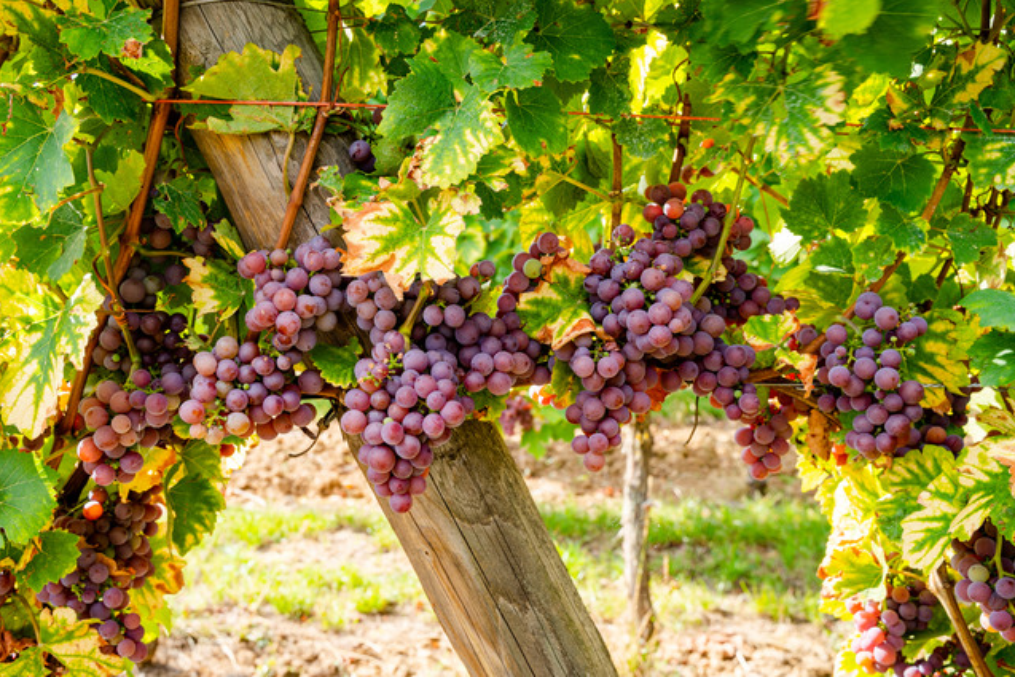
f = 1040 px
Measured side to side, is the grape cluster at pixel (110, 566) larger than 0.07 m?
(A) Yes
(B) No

(A) Yes

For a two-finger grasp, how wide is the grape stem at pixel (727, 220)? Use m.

0.006 m

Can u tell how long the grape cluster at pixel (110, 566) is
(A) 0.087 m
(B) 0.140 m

(B) 0.140 m

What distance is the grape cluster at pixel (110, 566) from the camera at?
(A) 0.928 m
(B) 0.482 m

(A) 0.928 m

